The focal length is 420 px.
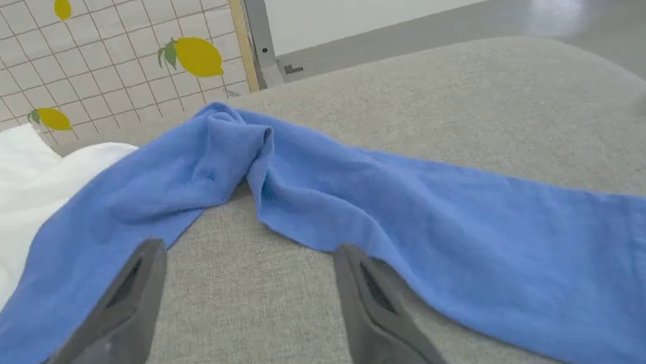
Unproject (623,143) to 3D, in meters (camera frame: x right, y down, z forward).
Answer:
(0.181, -0.023, 0.299)

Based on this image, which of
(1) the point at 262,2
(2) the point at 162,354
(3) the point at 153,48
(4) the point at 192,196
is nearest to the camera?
(2) the point at 162,354

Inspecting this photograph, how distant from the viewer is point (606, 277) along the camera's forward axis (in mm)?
218

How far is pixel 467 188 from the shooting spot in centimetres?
26.0

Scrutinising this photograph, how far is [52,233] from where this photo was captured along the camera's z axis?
21.0 centimetres

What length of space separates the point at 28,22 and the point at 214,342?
0.77 m

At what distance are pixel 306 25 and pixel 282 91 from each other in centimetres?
68.6

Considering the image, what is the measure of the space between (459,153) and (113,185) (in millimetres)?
216

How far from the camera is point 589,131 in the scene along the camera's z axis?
1.010ft

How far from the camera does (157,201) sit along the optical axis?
242 mm

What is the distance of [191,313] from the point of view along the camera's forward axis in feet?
0.66

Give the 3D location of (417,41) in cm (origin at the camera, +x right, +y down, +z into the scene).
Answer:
(21.9, -33.4, 111.2)

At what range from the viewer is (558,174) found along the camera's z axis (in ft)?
0.90

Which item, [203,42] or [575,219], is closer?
[575,219]

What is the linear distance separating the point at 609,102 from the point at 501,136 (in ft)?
0.29

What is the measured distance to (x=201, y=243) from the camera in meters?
0.24

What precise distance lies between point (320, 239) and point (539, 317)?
0.340 feet

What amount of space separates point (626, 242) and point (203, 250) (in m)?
0.21

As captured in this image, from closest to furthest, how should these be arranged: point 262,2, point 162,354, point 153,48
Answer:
point 162,354
point 153,48
point 262,2

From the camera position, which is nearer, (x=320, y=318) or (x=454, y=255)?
(x=320, y=318)

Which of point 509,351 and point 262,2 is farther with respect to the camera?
point 262,2

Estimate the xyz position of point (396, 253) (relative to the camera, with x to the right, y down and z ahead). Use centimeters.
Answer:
(3.6, 3.6, 22.2)

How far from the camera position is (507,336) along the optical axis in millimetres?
195
